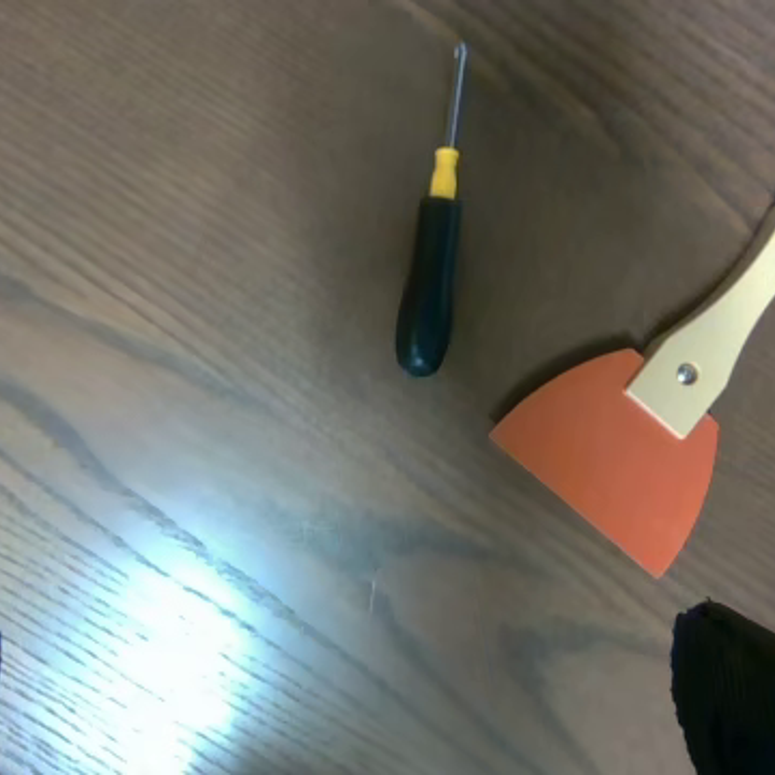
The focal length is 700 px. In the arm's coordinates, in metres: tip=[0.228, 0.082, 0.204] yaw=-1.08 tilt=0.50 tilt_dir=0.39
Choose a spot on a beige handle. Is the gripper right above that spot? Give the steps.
Beige handle: at (681, 379)
Going straight down, the gripper lands at: (310, 483)
Offset right in the image ≈ 0.161 m
Offset up in the image ≈ 0.047 m
Image right, in the arm's axes = (cos(yaw), sin(yaw)) = (cos(-1.08), sin(-1.08)) = (0.471, -0.882)
Image up, in the arm's axes = (-sin(yaw), cos(yaw)) = (0.882, 0.471)
Move = offset right * image right + offset up * image up = 0.161 * (0.471, -0.882) + 0.047 * (0.882, 0.471) = (0.117, -0.120) m
Target = tip + move = (0.228, 0.082) + (0.117, -0.120) = (0.345, -0.038) m
Distance to move = sqrt(0.117^2 + (-0.120)^2) = 0.168 m
Lined up (within 0.02 m)? 0.168 >= 0.02, so no
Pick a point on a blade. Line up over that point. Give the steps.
Blade: at (627, 472)
Going straight down, the gripper lands at: (310, 483)
Offset right in the image ≈ 0.136 m
Offset up in the image ≈ 0.007 m
Image right, in the arm's axes = (cos(yaw), sin(yaw)) = (cos(-1.08), sin(-1.08)) = (0.471, -0.882)
Image up, in the arm's axes = (-sin(yaw), cos(yaw)) = (0.882, 0.471)
Move = offset right * image right + offset up * image up = 0.136 * (0.471, -0.882) + 0.007 * (0.882, 0.471) = (0.070, -0.117) m
Target = tip + move = (0.228, 0.082) + (0.070, -0.117) = (0.298, -0.035) m
Distance to move = sqrt(0.070^2 + (-0.117)^2) = 0.136 m
Lined up before moving (within 0.02 m)? 0.136 >= 0.02, so no
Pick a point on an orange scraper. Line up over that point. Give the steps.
Orange scraper: at (608, 431)
Going straight down, the gripper lands at: (310, 483)
Offset right in the image ≈ 0.127 m
Offset up in the image ≈ 0.024 m
Image right, in the arm's axes = (cos(yaw), sin(yaw)) = (cos(-1.08), sin(-1.08)) = (0.471, -0.882)
Image up, in the arm's axes = (-sin(yaw), cos(yaw)) = (0.882, 0.471)
Move = offset right * image right + offset up * image up = 0.127 * (0.471, -0.882) + 0.024 * (0.882, 0.471) = (0.081, -0.101) m
Target = tip + move = (0.228, 0.082) + (0.081, -0.101) = (0.309, -0.019) m
Distance to move = sqrt(0.081^2 + (-0.101)^2) = 0.129 m
Lined up before moving (within 0.02 m)? 0.129 >= 0.02, so no
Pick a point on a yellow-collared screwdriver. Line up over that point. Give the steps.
Yellow-collared screwdriver: at (427, 298)
Going straight down, the gripper lands at: (310, 483)
Offset right in the image ≈ 0.047 m
Offset up in the image ≈ 0.080 m
Image right, in the arm's axes = (cos(yaw), sin(yaw)) = (cos(-1.08), sin(-1.08)) = (0.471, -0.882)
Image up, in the arm's axes = (-sin(yaw), cos(yaw)) = (0.882, 0.471)
Move = offset right * image right + offset up * image up = 0.047 * (0.471, -0.882) + 0.080 * (0.882, 0.471) = (0.093, -0.004) m
Target = tip + move = (0.228, 0.082) + (0.093, -0.004) = (0.321, 0.078) m
Distance to move = sqrt(0.093^2 + (-0.004)^2) = 0.093 m
Lined up before moving (within 0.02 m)? 0.093 >= 0.02, so no
